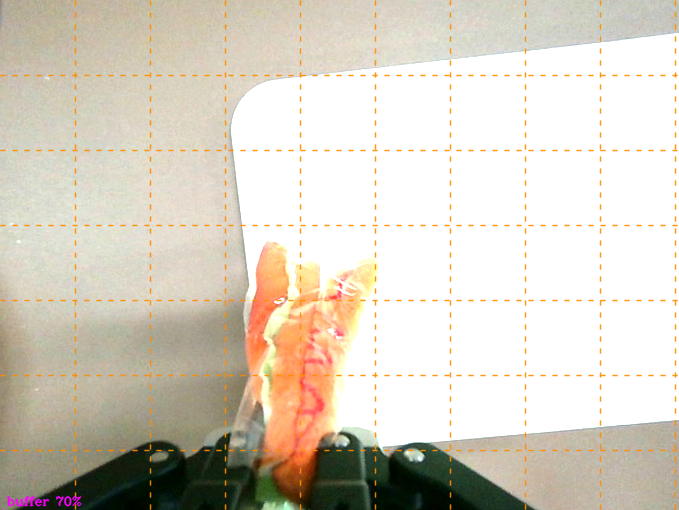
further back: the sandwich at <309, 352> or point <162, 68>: Point <162, 68>.
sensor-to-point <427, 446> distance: 0.11 meters.
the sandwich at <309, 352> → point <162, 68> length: 0.27 meters.
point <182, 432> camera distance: 0.33 meters.
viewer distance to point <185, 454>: 0.34 meters.
